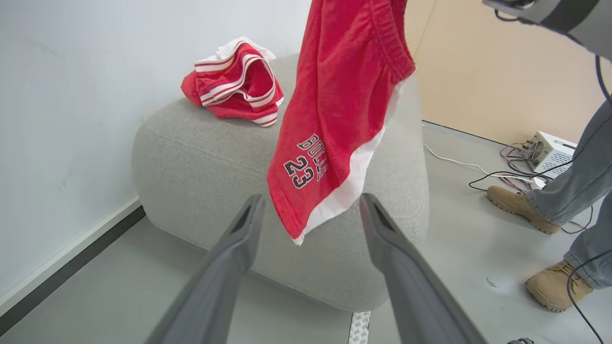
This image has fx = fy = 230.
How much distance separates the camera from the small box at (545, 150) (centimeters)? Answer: 122.0 cm
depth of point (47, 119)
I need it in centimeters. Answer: 36.6 cm
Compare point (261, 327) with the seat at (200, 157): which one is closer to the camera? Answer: the seat at (200, 157)
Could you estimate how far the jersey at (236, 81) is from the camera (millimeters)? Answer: 385 mm
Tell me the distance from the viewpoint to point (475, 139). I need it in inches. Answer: 59.2 in
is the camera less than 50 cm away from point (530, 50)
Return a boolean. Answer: false
